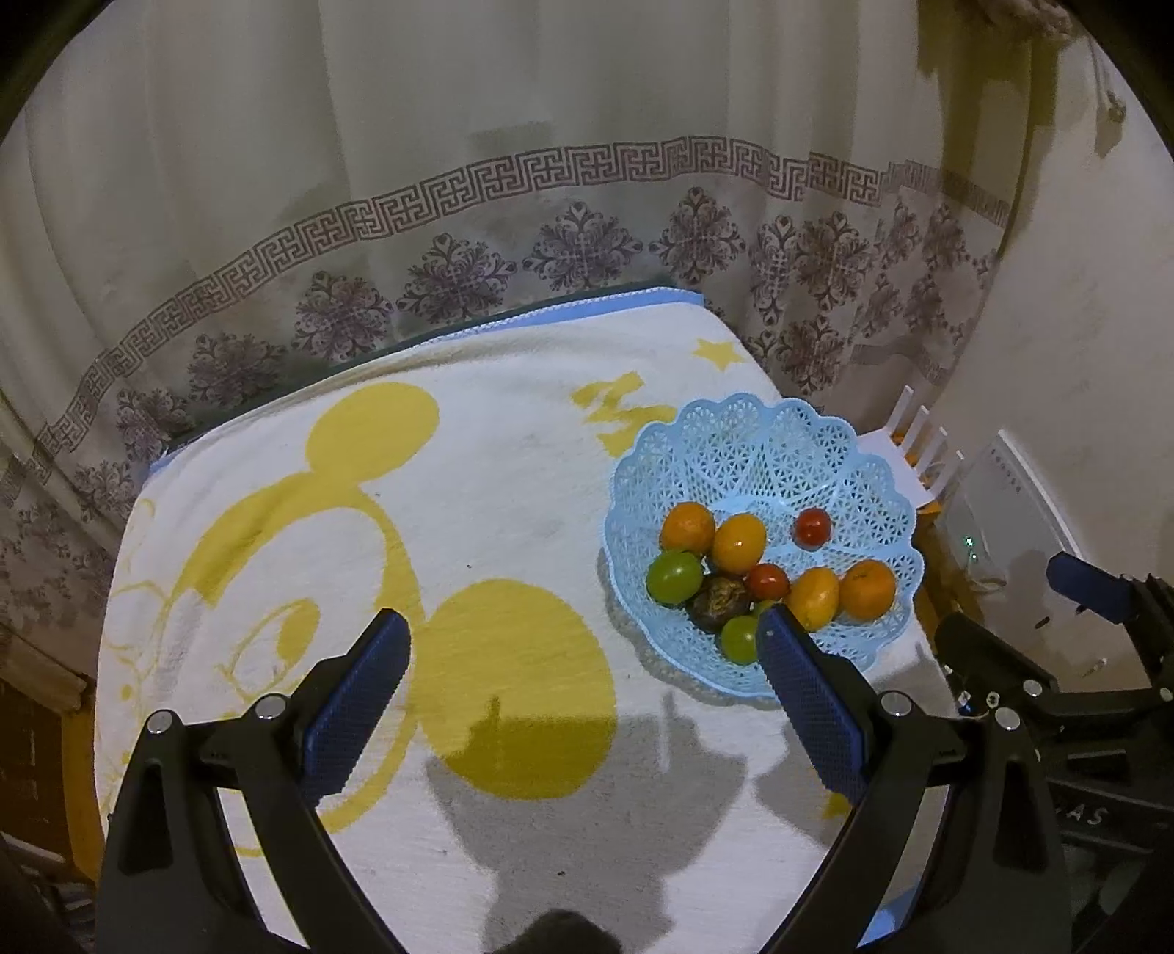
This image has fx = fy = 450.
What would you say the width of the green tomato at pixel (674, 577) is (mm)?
The green tomato at pixel (674, 577): about 35 millimetres.
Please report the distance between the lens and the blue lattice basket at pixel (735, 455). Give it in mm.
The depth is 332 millimetres.
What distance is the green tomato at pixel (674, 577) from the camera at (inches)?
Looks like 10.2 inches.
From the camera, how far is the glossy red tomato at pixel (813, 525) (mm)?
Looks like 288 millimetres.
